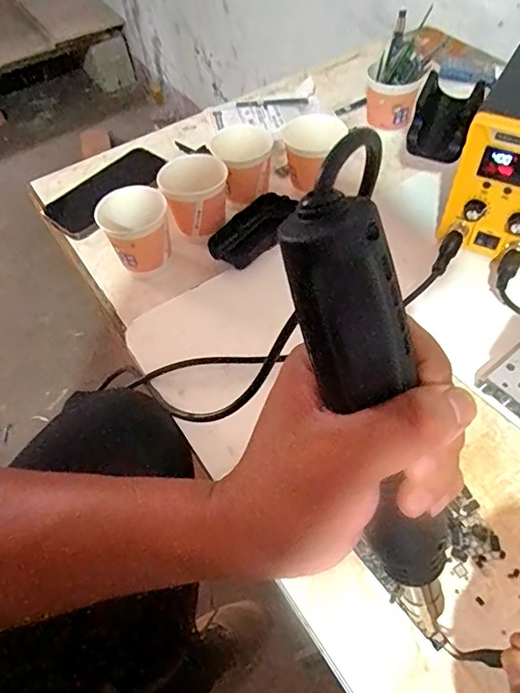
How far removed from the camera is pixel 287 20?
1186 mm

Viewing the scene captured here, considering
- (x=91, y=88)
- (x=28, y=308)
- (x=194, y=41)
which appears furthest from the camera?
(x=91, y=88)

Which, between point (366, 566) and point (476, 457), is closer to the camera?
point (366, 566)

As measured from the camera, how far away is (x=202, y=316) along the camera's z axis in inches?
18.67

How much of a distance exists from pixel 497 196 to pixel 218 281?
0.270m

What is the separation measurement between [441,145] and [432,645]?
41.5cm

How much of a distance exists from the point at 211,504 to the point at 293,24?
125.2 centimetres

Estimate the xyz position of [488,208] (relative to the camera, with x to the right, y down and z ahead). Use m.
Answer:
(0.210, -0.127, 0.460)

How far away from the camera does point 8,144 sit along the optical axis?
76.96 inches

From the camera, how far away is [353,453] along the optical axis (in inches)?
7.02

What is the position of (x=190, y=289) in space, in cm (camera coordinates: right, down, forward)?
(-6.9, -5.7, 50.3)

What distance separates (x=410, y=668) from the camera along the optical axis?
11.95 inches

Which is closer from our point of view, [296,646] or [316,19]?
[296,646]

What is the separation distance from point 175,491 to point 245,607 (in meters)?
0.647

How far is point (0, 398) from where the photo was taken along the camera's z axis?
1.264m

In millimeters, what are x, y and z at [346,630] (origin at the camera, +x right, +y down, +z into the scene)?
(55, 181, 319)

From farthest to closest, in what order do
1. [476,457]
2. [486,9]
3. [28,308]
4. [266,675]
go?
[28,308], [266,675], [486,9], [476,457]

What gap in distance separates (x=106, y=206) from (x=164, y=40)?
150.6 centimetres

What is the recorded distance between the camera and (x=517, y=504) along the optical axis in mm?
354

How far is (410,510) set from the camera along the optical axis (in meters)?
0.206

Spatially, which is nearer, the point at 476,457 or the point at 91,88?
the point at 476,457

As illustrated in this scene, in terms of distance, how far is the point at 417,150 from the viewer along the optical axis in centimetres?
48.3

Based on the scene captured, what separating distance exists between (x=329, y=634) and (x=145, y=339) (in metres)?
0.277
